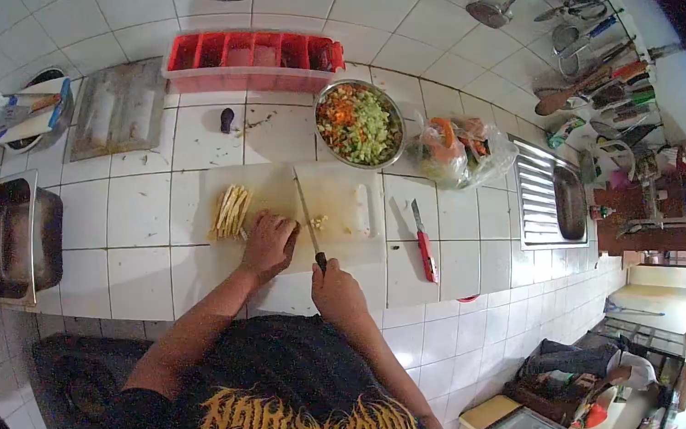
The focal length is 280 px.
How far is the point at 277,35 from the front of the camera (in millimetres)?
503

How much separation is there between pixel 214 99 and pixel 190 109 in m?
0.058

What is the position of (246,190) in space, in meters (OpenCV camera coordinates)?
(-0.190, -0.050, 0.539)

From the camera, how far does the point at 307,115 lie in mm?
615

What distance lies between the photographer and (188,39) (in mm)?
447

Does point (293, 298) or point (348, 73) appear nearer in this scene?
point (293, 298)

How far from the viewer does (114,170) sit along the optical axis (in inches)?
17.84

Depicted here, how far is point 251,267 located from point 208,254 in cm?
10.1

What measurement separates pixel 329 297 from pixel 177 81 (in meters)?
0.559

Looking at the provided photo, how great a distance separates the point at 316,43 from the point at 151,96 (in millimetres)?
380

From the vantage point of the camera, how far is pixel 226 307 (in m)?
0.408

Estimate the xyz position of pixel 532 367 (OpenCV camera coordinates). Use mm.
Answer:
(2106, 1484, 2156)

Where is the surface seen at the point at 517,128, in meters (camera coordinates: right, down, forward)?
(0.667, -0.341, 0.879)

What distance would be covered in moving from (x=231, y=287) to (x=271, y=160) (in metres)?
0.278

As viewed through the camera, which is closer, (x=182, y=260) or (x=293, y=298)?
(x=182, y=260)

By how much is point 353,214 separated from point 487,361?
2142 millimetres

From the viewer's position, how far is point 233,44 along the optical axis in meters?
0.483

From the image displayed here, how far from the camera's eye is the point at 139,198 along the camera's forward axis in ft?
1.547

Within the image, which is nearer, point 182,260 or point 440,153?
point 182,260

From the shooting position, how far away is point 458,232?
710mm

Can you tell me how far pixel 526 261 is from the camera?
2.685 feet
